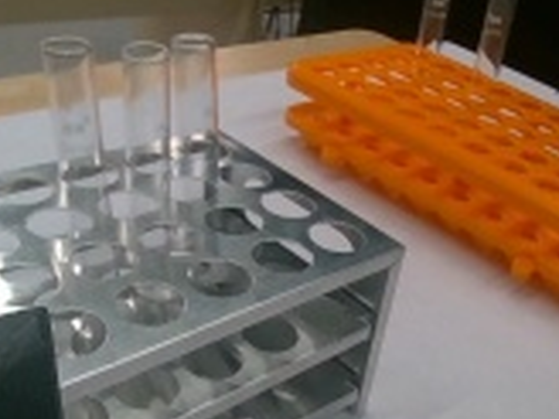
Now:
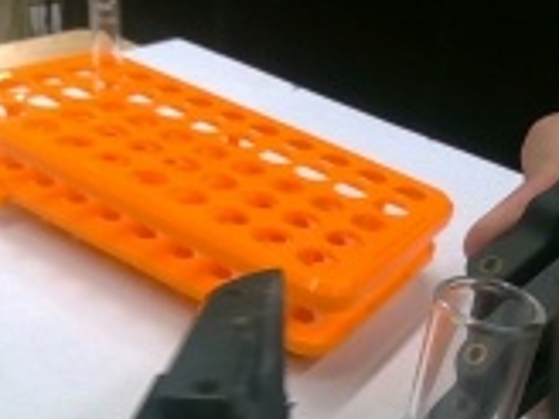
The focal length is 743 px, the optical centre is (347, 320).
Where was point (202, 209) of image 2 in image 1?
[524, 177]
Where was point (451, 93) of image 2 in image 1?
out of view
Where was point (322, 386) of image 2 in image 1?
out of view
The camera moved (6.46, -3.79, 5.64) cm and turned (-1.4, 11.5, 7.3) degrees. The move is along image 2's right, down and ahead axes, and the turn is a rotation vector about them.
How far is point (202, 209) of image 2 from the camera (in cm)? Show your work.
Match in image 1: (524, 177)
Lens distortion: small
Corrected for the turn = (524, 177) rotated by (1.4, -11.5, -7.3) degrees = (352, 150)
Shift in x = 352 - 202 = 150 px
Pixels from centre = 352 - 347 = 5 px
Depth = (focal length × move right - pixels from centre × move ahead) / shift = (743 × 6.46 - 5 × 5.64) / 150 = (4799.78 - 28.2) / 150 = 4771.58 / 150 = 31.8 cm
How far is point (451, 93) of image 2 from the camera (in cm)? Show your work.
Match in image 1: out of view, so can't triangulate
Depth ≈ 115.0 cm
